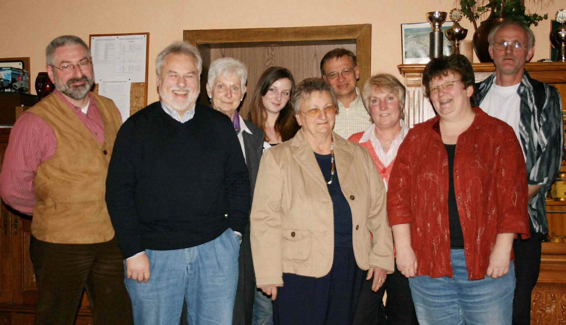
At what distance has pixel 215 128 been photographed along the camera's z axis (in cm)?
197

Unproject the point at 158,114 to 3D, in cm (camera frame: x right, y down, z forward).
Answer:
(-52, -20, 189)

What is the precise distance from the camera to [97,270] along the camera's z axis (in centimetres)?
225

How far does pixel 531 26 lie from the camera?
319 centimetres

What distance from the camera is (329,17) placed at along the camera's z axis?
11.2 ft

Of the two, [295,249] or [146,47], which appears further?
[146,47]

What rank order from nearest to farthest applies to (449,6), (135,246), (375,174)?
(135,246) → (375,174) → (449,6)

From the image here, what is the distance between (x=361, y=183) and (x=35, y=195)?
5.03 feet

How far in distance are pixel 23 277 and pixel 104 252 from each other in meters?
1.27

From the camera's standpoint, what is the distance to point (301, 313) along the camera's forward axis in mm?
1923

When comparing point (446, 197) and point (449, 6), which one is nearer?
point (446, 197)

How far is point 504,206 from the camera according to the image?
1823 mm

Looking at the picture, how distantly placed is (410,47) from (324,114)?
5.17 ft

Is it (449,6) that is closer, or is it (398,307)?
(398,307)

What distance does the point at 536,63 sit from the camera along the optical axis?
2.79 meters

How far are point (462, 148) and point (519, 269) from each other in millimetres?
867

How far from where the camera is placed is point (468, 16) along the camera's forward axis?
121 inches

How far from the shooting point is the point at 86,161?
2.14 metres

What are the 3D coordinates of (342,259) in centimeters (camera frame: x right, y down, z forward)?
(25, 41, 194)

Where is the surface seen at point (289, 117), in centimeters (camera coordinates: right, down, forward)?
(4, -26, 265)

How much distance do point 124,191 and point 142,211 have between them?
107mm

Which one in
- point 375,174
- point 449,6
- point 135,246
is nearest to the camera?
point 135,246

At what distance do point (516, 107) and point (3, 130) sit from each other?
313cm
